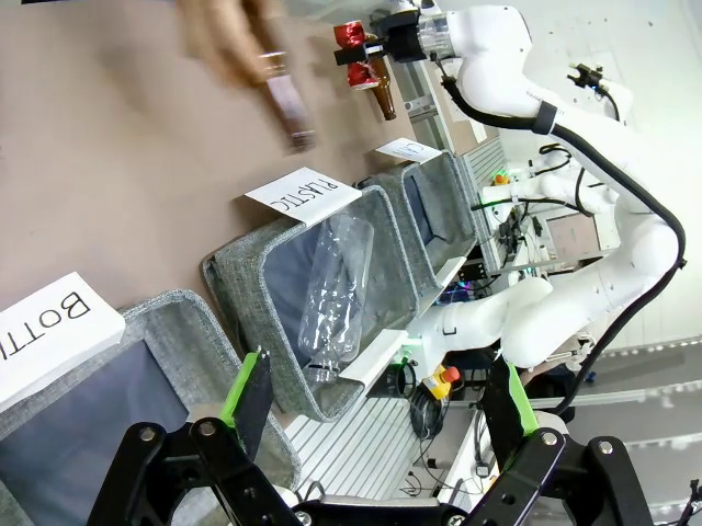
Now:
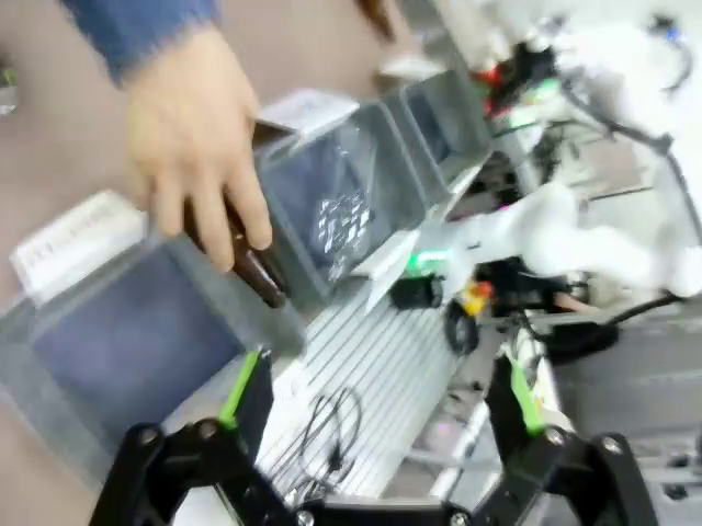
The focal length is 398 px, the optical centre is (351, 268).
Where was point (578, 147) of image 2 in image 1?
[541, 223]
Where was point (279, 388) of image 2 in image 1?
hidden
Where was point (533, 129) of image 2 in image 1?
[502, 206]
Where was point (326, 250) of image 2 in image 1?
[314, 348]
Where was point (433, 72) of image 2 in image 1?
[428, 155]
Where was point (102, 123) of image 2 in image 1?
[78, 183]
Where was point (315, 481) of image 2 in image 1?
out of view
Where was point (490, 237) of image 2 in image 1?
[467, 325]
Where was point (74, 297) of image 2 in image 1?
[36, 397]
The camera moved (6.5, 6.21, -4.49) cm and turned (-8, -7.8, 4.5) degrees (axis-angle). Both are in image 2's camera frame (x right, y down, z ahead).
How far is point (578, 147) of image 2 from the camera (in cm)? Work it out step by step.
In image 1: (541, 223)
Lens distortion: too large to triangulate
Estimated depth: about 235.9 cm
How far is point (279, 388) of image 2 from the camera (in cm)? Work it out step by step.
In image 1: hidden, so can't triangulate
Estimated depth: about 41.1 cm
